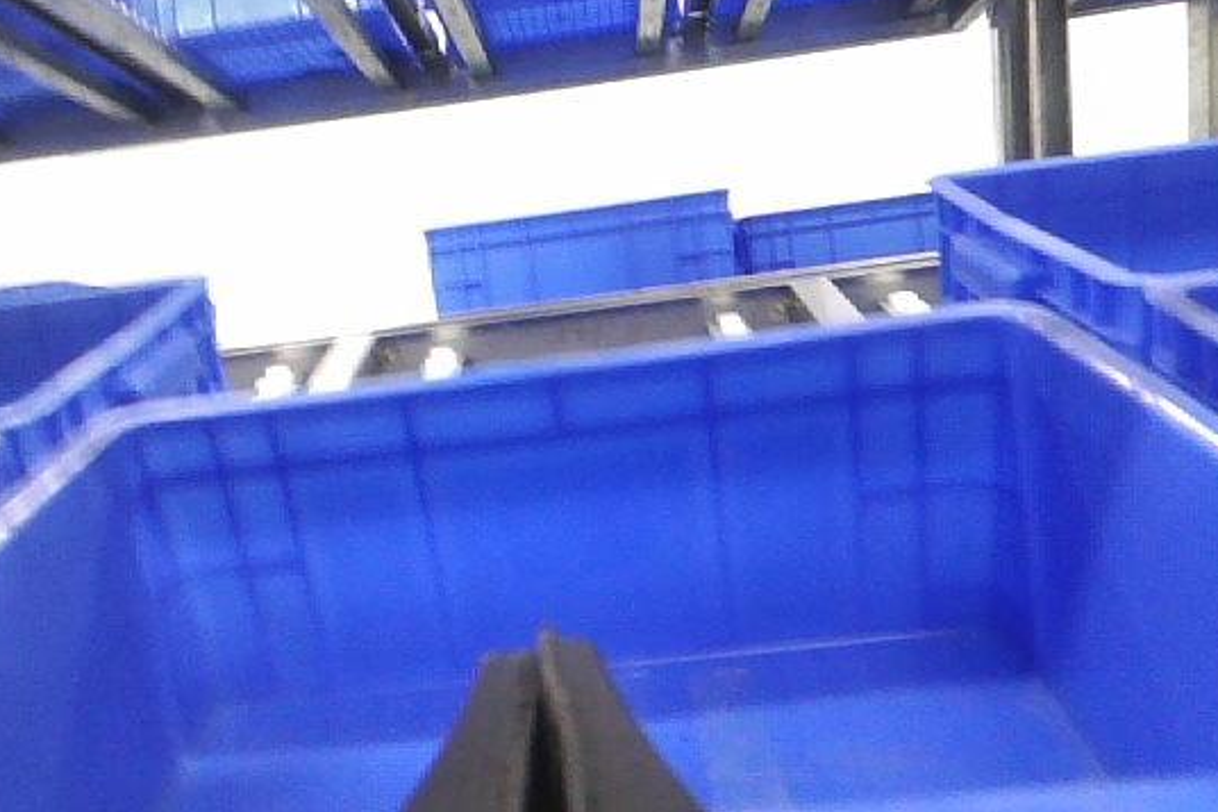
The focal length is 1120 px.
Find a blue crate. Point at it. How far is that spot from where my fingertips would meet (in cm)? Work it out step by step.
Where the fingertips would meet: at (546, 732), depth ~ 11.7 cm
Blue crate: at (623, 246), depth ~ 154.4 cm
Forward = object depth - fingertip depth = 154.4 - 11.7 = 142.7 cm
Right of the fingertips ~ 14.3 cm
Down from the fingertips ~ -27.7 cm
Distance = sqrt(forward**2 + right**2 + down**2) = sqrt(142.7**2 + 14.3**2 + (-27.7)**2) = 146.1 cm
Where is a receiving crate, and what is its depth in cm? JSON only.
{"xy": [1037, 244], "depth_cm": 59.9}
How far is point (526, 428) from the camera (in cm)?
51.7
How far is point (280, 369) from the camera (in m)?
1.187
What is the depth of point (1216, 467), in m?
0.342
